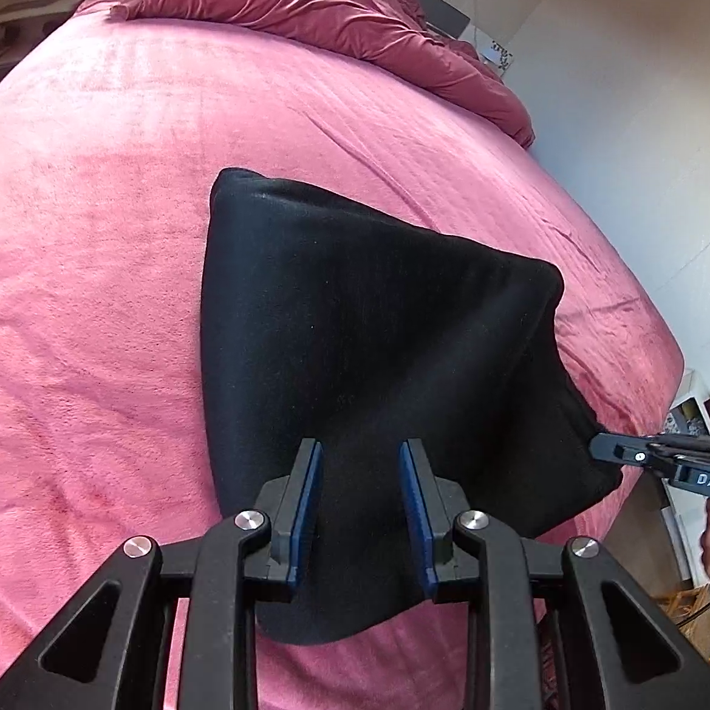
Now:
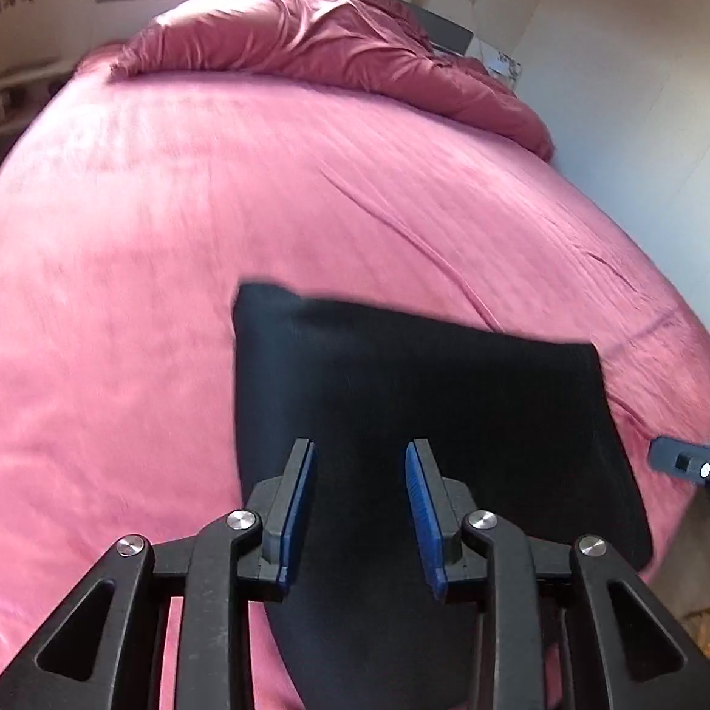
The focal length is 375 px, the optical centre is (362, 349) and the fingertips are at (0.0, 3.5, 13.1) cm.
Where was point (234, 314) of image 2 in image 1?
[211, 199]
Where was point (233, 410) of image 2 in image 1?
[201, 287]
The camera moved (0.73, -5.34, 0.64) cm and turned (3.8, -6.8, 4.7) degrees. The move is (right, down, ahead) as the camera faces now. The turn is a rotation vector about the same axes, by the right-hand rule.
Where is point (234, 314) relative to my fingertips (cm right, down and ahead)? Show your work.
In image 1: (211, 199)
Lens distortion: too large to triangulate
Depth ≈ 26.9 cm
Right of the camera ≈ -9.6 cm
Down from the camera ≈ -2.7 cm
From the fingertips = (right, down, depth) - fingertips = (-9.6, -2.7, 26.9) - (0.0, 3.5, 13.1) = (-9.6, -6.2, 13.8) cm
Between the fingers? no
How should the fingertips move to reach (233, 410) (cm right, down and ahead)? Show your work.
In image 1: (201, 287)
Lens distortion: too large to triangulate
Depth ≈ 23.2 cm
Right of the camera ≈ -8.4 cm
Down from the camera ≈ 4.0 cm
From the fingertips = (right, down, depth) - fingertips = (-8.4, 4.0, 23.2) - (0.0, 3.5, 13.1) = (-8.4, 0.5, 10.1) cm
Between the fingers? no
